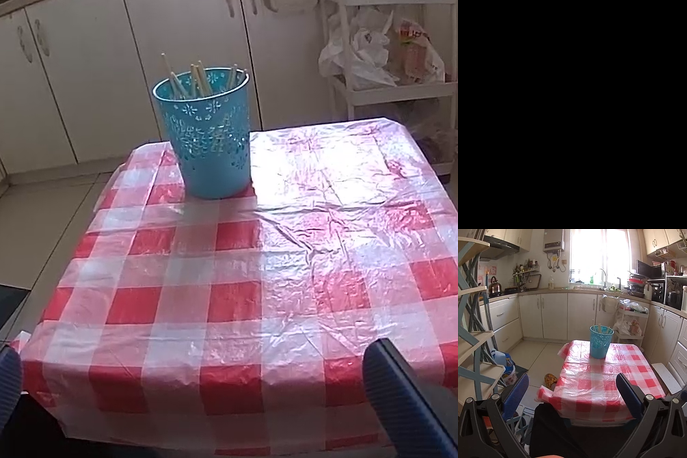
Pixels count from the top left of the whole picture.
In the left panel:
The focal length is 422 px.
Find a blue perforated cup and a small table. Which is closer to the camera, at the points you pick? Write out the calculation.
Blue perforated cup: pixel (204, 138), depth: about 52.9 cm
Small table: pixel (259, 278), depth: about 44.9 cm
Comparison: 44.9 < 52.9
Closer: small table
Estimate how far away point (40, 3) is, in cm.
122.3
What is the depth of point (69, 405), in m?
0.403
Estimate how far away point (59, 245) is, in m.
1.342
